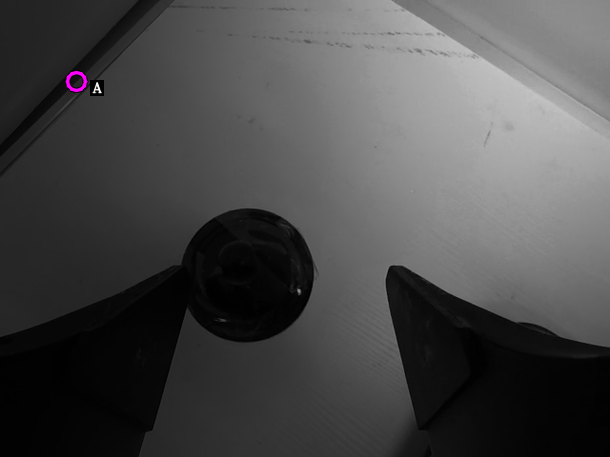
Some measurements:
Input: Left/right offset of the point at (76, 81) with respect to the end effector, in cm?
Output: Left 18.1 centimetres.
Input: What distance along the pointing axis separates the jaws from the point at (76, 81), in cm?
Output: 21.2 centimetres.
